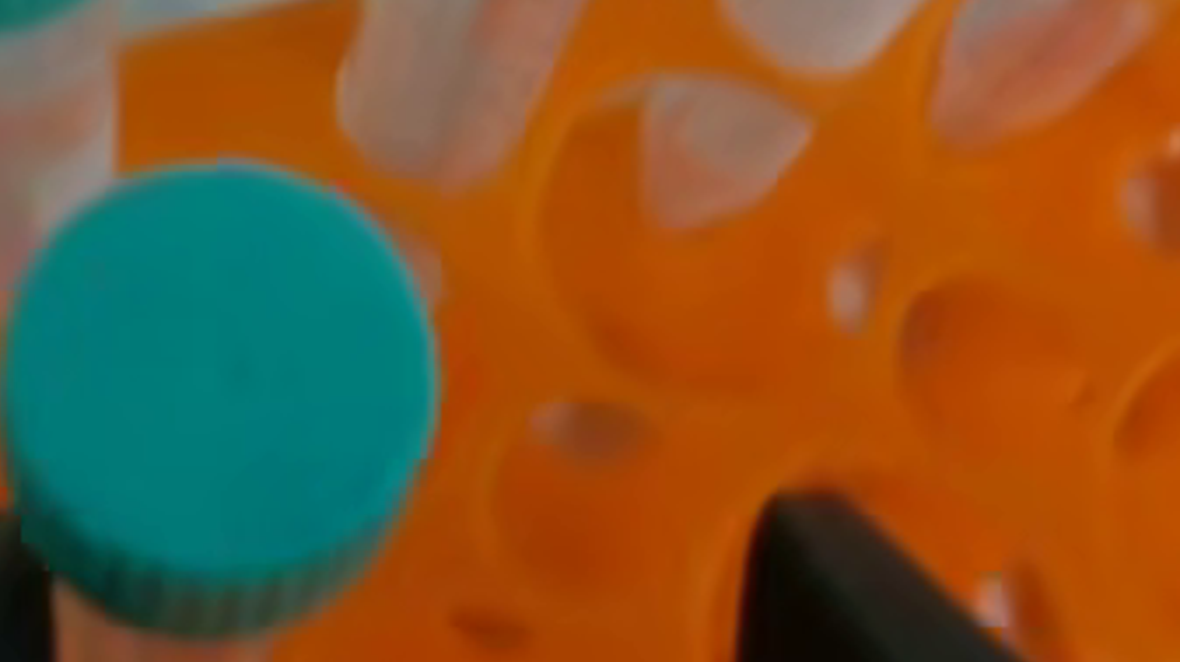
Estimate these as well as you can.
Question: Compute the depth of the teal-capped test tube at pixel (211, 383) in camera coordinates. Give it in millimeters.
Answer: It's about 89 mm away.

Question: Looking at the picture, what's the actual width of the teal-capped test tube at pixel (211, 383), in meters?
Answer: Maybe 0.018 m.

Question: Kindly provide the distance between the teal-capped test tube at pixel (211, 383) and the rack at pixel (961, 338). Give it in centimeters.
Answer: approx 11.1 cm

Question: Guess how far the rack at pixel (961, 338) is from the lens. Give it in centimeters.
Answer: Somewhere near 18.3 cm.

